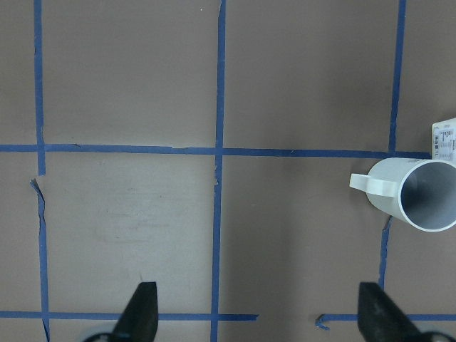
Which way is the cup @ 420,193 from the fingertips, left or right, and how far?
Right 245 mm
What forward advance puts the fingertips level with the cup @ 420,193?
285 mm
